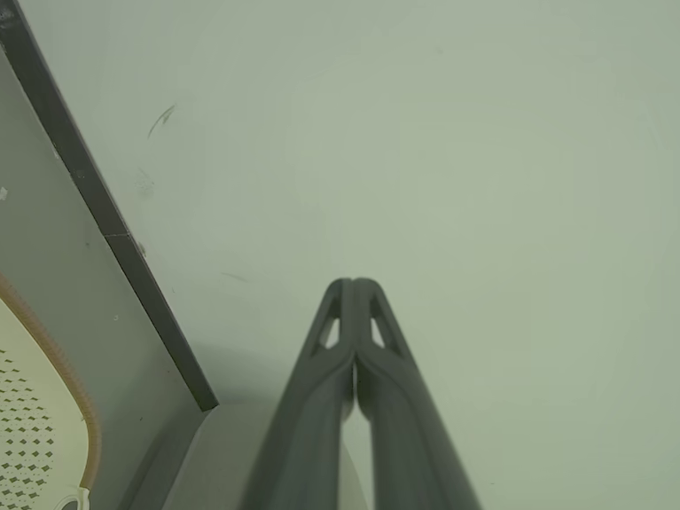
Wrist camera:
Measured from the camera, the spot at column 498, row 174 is 0.537 metres away.
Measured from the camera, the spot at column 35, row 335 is 0.390 metres away.
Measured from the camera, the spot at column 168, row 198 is 0.627 metres away.
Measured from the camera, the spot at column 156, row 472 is 0.667 metres away.
